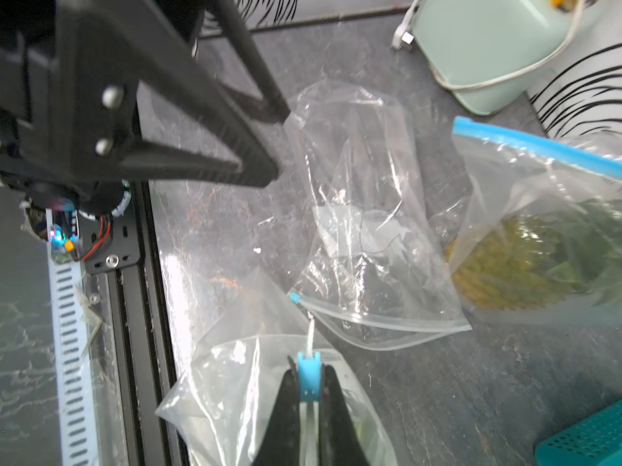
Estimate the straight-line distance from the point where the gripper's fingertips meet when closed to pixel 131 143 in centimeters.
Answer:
10.8

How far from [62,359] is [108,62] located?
0.409 meters

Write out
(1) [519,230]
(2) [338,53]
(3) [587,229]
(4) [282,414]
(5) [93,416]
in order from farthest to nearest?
1. (2) [338,53]
2. (5) [93,416]
3. (1) [519,230]
4. (3) [587,229]
5. (4) [282,414]

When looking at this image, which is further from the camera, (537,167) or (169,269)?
(169,269)

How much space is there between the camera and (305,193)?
1.358 ft

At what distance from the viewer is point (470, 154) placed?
255mm

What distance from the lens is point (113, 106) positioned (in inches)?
3.21

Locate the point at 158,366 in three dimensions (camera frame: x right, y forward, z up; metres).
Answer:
(-0.201, 0.342, -0.165)

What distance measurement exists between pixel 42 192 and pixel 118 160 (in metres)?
0.246

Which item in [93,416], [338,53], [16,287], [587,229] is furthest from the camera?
[338,53]

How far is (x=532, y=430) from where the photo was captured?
376 mm

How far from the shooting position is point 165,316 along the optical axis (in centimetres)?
35.6

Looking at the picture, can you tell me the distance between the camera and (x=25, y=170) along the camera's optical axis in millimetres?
232

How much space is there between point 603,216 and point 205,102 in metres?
0.276

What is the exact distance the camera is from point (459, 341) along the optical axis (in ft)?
1.286

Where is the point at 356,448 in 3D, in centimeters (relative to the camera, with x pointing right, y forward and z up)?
(1.0, 6.1, -4.7)

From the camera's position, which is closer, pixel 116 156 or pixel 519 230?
pixel 116 156

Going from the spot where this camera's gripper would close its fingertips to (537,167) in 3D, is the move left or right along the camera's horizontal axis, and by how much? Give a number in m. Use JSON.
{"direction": "right", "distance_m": 0.185}

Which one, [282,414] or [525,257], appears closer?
[282,414]

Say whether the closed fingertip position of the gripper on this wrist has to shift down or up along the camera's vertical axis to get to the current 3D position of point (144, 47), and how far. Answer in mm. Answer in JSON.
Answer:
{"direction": "up", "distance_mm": 98}

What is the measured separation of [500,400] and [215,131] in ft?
1.622

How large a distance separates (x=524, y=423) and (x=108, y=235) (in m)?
0.634

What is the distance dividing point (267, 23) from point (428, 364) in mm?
649

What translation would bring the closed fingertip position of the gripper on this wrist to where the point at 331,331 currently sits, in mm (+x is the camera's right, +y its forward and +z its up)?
(29, 278, -82)

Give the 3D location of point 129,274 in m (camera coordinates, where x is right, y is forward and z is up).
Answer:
(-0.251, 0.357, -0.053)

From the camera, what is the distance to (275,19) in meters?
0.528

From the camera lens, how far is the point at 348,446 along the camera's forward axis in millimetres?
61
